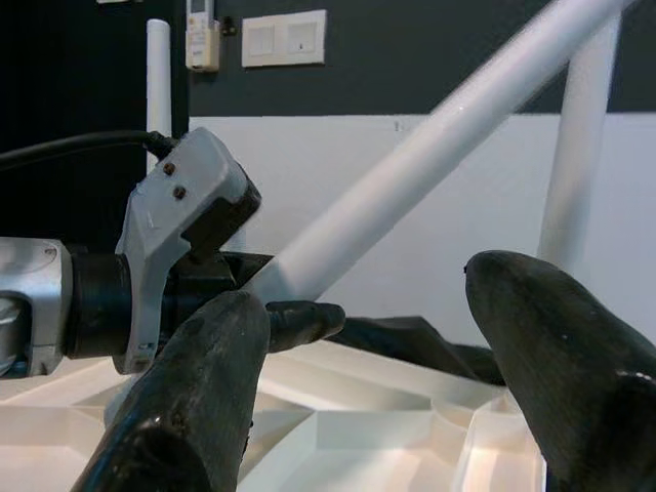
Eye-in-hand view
From the viewpoint of this photo, the spot at pixel (168, 185) is 17 centimeters away.
The distance between the lens and the spot at pixel (237, 466) is 7 centimeters.
Of the spot at pixel (292, 329) and the spot at pixel (285, 55), the camera is farther from the spot at pixel (285, 55).
The distance between the camera and the spot at pixel (201, 199) comes out to 16 centimeters.
